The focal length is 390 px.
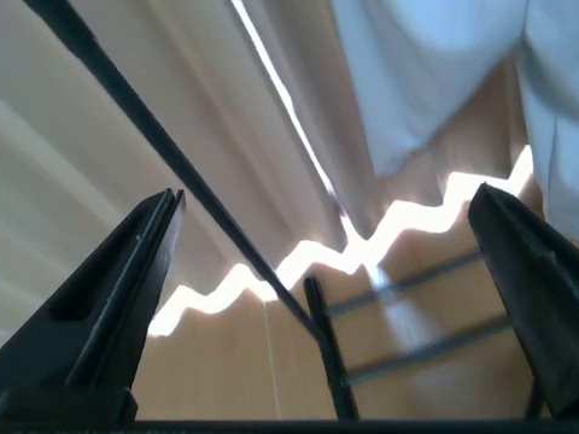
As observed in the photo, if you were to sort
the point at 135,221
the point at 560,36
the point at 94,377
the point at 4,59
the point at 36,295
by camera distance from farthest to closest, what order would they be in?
1. the point at 36,295
2. the point at 4,59
3. the point at 560,36
4. the point at 135,221
5. the point at 94,377

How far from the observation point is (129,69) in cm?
64.9

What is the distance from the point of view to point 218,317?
42.98 inches

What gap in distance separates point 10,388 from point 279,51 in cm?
63.4

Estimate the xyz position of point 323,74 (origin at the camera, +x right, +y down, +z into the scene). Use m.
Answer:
(0.060, -0.250, 0.696)

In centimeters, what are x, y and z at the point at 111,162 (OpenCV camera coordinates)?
(-34.3, -10.6, 77.4)

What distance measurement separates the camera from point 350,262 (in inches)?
40.30

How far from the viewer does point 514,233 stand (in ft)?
0.436

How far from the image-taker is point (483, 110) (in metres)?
0.799

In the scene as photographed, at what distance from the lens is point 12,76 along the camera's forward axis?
2.038ft

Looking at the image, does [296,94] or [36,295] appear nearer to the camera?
[296,94]

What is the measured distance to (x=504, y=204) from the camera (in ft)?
0.475

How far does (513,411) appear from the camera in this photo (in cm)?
70.8

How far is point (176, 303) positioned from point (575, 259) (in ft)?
3.796

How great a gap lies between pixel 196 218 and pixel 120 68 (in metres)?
0.402

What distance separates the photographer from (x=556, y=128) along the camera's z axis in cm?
50.3

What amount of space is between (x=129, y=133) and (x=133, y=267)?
719 millimetres

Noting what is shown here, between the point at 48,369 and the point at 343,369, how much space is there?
0.837 meters

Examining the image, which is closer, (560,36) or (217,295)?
(560,36)

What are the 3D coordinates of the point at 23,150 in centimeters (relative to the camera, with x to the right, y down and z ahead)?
(-48.8, -12.3, 73.7)

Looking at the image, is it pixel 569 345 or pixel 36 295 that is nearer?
pixel 569 345

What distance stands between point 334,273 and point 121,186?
0.543 metres

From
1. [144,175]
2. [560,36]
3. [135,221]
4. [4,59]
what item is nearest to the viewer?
[135,221]
